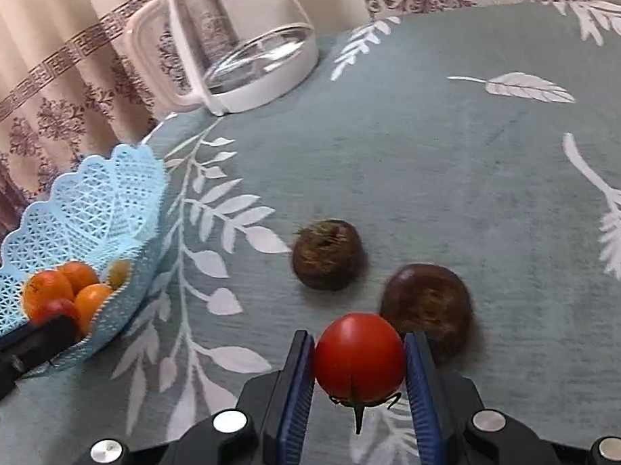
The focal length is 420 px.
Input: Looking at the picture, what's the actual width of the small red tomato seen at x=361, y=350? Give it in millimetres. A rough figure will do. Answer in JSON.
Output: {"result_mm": 27}
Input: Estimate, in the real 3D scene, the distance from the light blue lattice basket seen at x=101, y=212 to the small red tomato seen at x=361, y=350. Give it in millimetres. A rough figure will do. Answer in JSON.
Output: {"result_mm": 332}
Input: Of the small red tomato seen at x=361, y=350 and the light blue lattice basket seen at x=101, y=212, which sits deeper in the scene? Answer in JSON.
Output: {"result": "light blue lattice basket"}
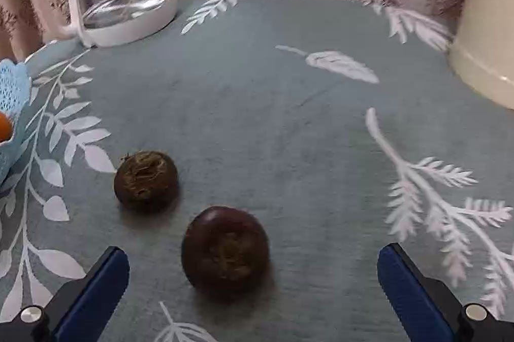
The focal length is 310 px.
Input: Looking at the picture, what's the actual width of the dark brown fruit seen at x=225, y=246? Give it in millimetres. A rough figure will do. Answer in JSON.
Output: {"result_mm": 40}
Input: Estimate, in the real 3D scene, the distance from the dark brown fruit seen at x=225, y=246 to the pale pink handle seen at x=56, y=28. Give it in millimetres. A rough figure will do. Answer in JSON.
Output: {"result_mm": 377}
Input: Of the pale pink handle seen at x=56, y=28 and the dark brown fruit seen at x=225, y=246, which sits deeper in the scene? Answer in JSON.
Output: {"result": "pale pink handle"}
